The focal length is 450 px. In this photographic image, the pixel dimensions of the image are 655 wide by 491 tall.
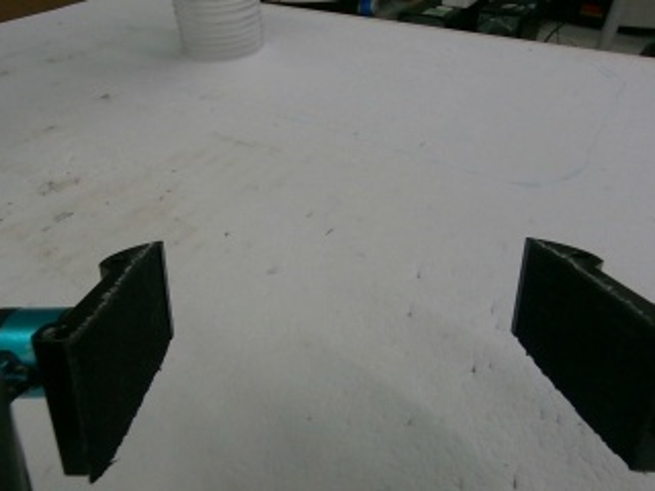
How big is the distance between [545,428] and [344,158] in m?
0.154

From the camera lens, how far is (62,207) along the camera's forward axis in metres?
0.207

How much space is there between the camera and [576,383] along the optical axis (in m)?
0.085

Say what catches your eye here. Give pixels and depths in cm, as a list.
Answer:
- cup (220, 25): 33.7 cm

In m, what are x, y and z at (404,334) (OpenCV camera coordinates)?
(0.025, 0.030, 0.150)

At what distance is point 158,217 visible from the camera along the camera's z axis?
20.0 cm

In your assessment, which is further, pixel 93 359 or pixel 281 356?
pixel 281 356

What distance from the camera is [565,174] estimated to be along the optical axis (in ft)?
0.722

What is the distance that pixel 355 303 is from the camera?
0.161 metres

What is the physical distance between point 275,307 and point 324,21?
0.360 metres

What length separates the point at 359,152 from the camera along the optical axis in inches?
9.46

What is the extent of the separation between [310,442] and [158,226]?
0.120 m

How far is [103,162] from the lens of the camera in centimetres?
23.8

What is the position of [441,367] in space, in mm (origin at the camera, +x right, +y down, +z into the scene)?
(35, 38, 141)

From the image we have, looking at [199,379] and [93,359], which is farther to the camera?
[199,379]

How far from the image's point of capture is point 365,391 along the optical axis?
0.135 metres

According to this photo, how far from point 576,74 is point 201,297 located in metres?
0.292
